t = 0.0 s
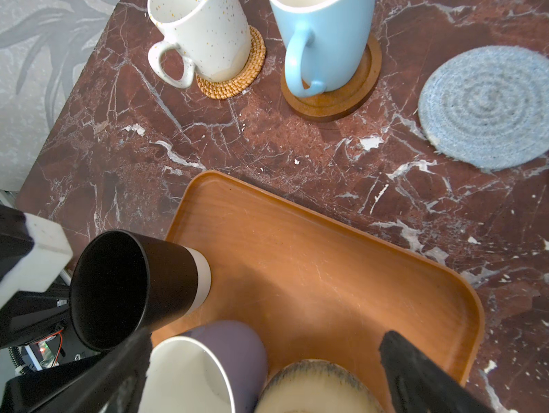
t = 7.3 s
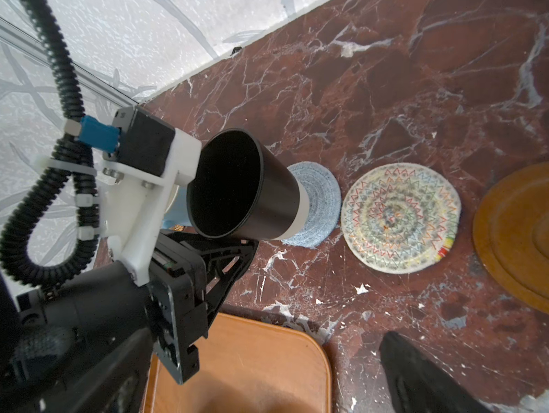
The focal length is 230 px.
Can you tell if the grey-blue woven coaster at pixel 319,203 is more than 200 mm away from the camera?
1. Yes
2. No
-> 1.
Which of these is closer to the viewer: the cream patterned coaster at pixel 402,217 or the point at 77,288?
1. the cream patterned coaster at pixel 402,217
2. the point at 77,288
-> 2.
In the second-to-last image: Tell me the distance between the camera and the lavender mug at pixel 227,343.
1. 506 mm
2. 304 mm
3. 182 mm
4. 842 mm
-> 3.
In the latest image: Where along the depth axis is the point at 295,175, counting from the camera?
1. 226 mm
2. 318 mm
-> 2.
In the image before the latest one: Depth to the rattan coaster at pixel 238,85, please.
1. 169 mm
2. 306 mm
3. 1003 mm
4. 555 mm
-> 2.
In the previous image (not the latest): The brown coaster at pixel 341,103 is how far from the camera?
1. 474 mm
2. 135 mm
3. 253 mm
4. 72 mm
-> 3.
